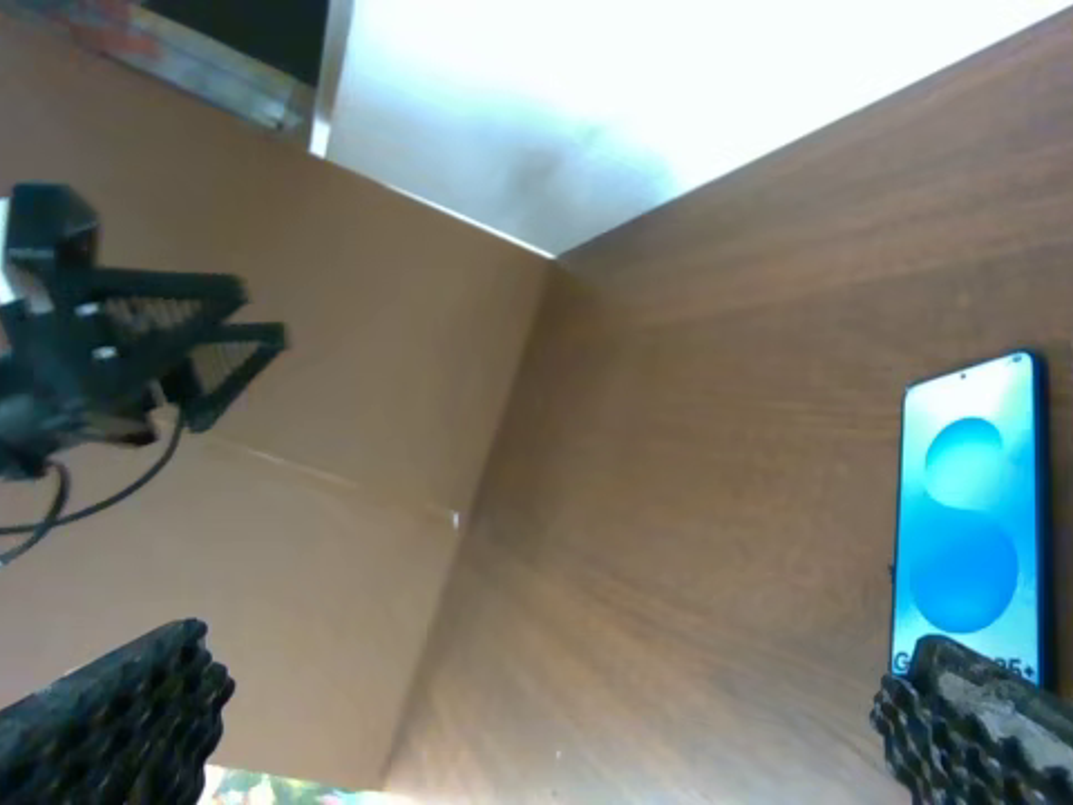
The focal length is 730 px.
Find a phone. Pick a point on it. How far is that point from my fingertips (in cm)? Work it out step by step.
Where the fingertips would meet: pixel (562, 666), depth ≈ 9.5 cm
Phone: pixel (969, 555), depth ≈ 32.6 cm
Forward = object depth - fingertip depth = 32.6 - 9.5 = 23.1 cm
Right of the fingertips ≈ 18.3 cm
Down from the fingertips ≈ 3.5 cm
Distance = √(forward² + right² + down²) = √(23.1² + 18.3² + 3.5²) = 29.7 cm
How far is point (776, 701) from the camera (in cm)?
41.1
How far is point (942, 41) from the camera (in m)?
0.449
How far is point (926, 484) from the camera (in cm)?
36.1
